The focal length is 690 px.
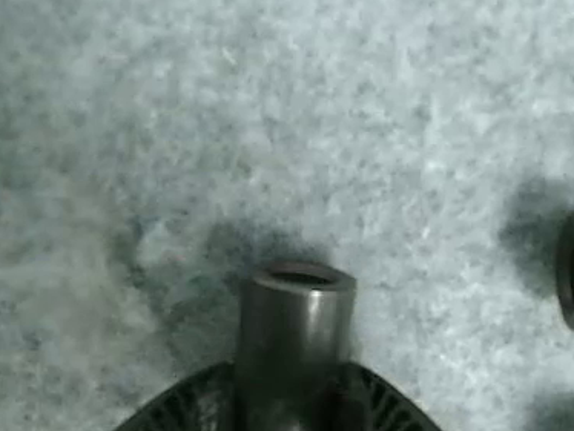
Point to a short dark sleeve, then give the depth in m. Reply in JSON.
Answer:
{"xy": [296, 310], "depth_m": 0.102}

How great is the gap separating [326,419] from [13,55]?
0.263ft

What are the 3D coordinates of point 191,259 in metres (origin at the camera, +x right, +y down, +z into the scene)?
(-0.017, 0.008, 0.121)

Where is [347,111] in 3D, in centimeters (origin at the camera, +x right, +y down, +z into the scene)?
(1.0, -1.7, 11.5)

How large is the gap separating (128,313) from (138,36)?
1.87 inches

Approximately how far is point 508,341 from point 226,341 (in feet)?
0.16

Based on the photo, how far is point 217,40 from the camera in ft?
0.38

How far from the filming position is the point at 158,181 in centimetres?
12.0

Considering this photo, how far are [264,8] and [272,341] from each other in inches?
2.11

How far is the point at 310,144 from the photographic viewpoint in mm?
116

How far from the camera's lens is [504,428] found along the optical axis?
117mm

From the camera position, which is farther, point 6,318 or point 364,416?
point 6,318

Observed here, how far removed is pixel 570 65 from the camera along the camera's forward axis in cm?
10.9

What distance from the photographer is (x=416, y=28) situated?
0.11 metres

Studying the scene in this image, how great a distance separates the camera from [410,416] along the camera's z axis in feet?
0.33

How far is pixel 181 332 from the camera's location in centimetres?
12.3
